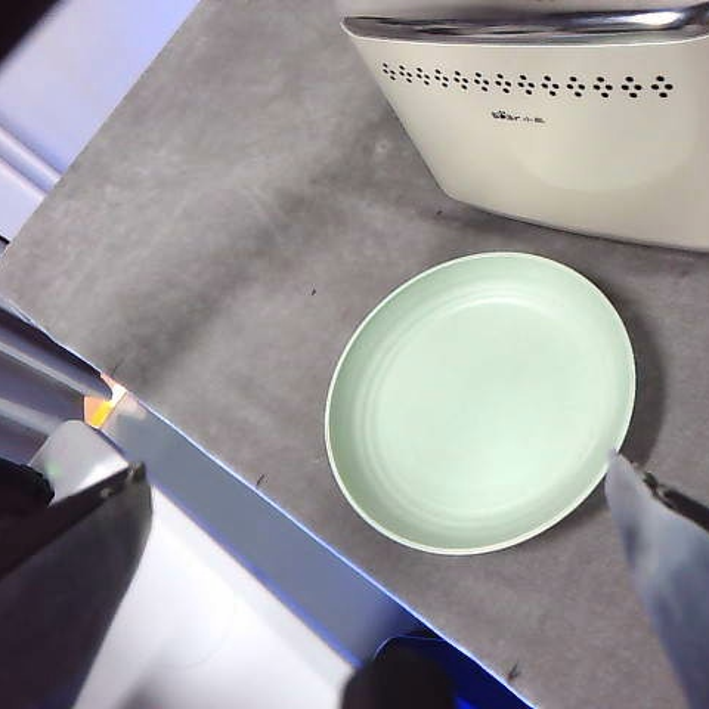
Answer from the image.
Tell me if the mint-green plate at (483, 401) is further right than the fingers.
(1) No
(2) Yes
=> (2) Yes
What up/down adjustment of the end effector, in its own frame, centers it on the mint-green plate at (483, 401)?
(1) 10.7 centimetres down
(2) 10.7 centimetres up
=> (1) 10.7 centimetres down
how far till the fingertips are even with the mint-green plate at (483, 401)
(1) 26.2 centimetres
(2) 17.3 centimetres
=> (1) 26.2 centimetres
